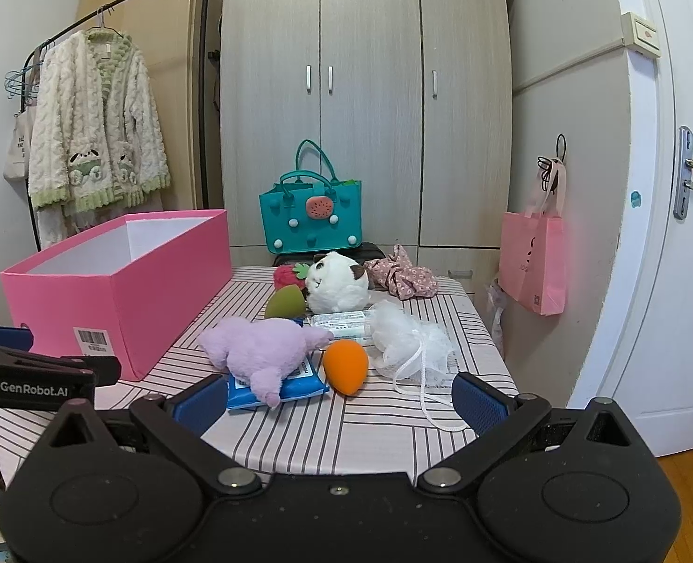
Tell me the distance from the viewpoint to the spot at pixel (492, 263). 51.1 inches.
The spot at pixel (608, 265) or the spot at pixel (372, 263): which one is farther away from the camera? The spot at pixel (608, 265).
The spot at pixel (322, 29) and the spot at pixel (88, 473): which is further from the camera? The spot at pixel (322, 29).
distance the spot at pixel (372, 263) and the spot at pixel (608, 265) 22.5 inches.
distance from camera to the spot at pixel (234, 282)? 21.0 inches.
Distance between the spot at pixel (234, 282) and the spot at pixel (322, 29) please 38.7 inches.
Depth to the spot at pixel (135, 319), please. 10.9 inches.
